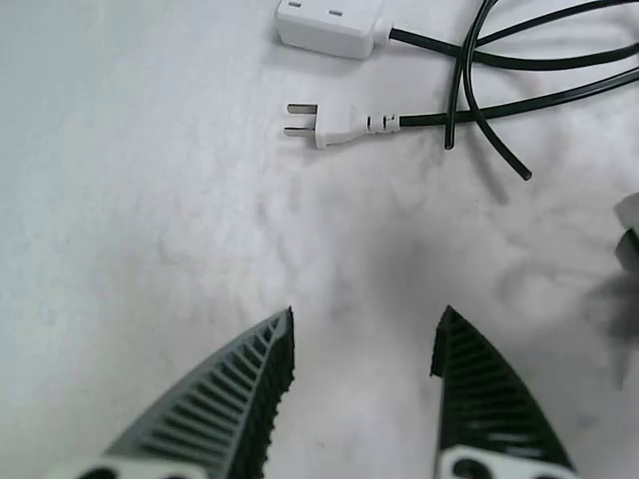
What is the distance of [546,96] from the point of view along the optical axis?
0.19m

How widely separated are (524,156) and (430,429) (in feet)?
0.38

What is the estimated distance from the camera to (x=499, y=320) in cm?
17.0

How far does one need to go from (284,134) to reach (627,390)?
6.82 inches

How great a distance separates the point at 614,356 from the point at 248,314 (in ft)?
0.45

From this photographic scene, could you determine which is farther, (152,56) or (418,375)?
(152,56)

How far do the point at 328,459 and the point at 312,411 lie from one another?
1.8cm

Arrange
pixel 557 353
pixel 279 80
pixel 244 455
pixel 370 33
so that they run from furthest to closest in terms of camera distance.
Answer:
1. pixel 279 80
2. pixel 370 33
3. pixel 557 353
4. pixel 244 455

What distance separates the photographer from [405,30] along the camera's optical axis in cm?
22.4

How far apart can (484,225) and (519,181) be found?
0.94 inches

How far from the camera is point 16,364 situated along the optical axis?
0.21 m

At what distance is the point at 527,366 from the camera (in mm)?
163

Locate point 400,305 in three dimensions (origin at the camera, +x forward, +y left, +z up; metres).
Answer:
(0.180, -0.032, -0.026)

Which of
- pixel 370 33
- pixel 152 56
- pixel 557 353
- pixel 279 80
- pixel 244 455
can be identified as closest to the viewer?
pixel 244 455

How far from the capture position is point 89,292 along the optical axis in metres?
0.21

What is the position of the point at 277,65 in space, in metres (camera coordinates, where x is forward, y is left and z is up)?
(0.235, 0.023, 0.091)

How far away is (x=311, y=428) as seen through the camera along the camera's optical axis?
17.2 cm

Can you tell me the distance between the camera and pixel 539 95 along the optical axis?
0.20 meters

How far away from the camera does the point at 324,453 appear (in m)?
0.17

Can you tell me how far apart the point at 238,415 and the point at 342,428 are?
0.301 ft

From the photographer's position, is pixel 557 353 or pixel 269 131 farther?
pixel 269 131

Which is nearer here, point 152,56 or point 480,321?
point 480,321

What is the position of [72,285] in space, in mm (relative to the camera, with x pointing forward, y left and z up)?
(218, 120, -22)
